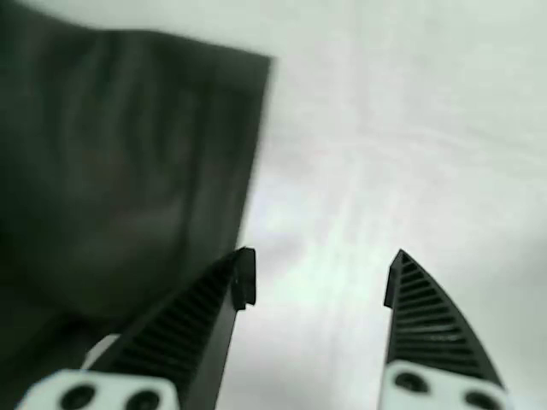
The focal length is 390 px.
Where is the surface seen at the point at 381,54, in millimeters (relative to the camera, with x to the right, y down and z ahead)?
(36, -50, 130)

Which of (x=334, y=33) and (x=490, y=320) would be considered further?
(x=490, y=320)

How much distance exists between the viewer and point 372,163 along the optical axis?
5.78 inches

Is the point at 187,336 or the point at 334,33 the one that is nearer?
the point at 187,336

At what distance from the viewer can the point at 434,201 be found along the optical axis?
15.5 centimetres

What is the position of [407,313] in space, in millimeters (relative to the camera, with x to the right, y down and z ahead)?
(34, 27, 97)

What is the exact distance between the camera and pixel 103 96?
122 millimetres

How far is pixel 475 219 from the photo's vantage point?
16.0 centimetres

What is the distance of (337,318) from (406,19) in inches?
5.00

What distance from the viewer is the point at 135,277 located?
0.146 metres

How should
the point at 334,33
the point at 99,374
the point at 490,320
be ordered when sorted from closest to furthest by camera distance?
the point at 99,374 → the point at 334,33 → the point at 490,320

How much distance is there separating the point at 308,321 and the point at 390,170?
8.1 centimetres

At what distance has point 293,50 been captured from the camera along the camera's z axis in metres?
0.128

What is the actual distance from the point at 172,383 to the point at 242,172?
0.081m

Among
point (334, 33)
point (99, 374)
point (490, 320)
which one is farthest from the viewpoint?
point (490, 320)

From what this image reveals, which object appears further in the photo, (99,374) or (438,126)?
(438,126)

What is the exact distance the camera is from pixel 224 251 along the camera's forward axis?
0.516 ft

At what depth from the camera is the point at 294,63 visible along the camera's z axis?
130mm

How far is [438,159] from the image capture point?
0.483 ft

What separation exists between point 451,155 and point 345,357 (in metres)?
0.110

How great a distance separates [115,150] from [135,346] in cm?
6.6

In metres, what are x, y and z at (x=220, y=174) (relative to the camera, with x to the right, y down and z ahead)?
(-0.019, -0.011, 0.141)

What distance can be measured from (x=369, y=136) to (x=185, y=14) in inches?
2.94
